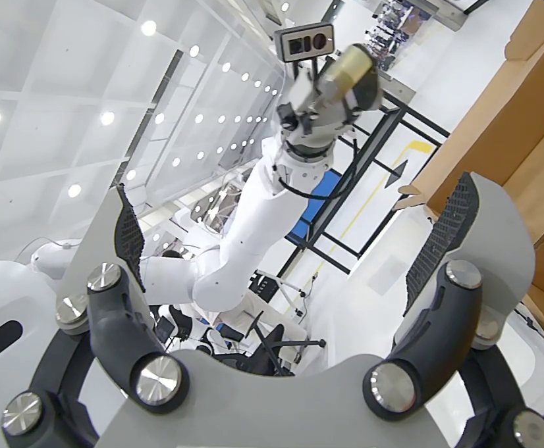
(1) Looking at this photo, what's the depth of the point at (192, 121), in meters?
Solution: 5.10
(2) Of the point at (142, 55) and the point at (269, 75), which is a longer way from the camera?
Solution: point at (269, 75)
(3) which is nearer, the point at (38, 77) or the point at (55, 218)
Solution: point at (38, 77)
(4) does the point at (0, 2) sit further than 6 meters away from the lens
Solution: No.
